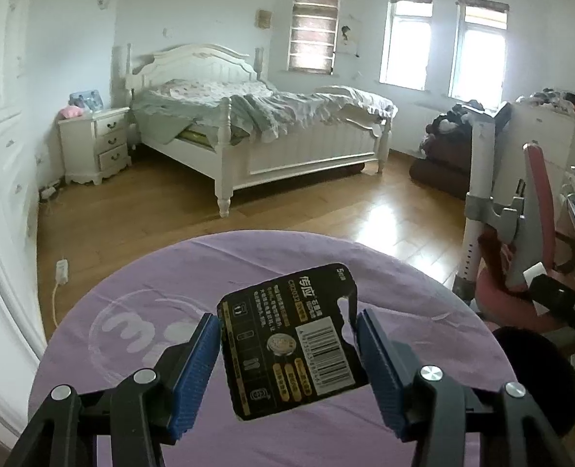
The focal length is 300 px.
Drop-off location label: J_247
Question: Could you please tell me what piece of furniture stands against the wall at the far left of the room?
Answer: A white nightstand with drawers

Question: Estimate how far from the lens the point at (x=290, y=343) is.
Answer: Somewhere near 0.11m.

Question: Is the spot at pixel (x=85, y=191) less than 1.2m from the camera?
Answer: No.

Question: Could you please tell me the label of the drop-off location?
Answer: The drop-off location label is J_247.

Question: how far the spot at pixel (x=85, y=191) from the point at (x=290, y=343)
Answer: It comes to 2.56m.

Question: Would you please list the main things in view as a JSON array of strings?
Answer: ["white bed", "white nightstand", "windows", "wooden floor", "purplish-grey surface", "dark rectangular object with pale and reddish markings", "black gripper fingers"]

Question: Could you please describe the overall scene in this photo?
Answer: The photo shows a bedroom with a white bed against the far side, wooden flooring and bright windows. In the foreground, a dark rectangular object with pale and reddish markings is near black gripper fingers, above a purplish-grey surface with a rounded edge.

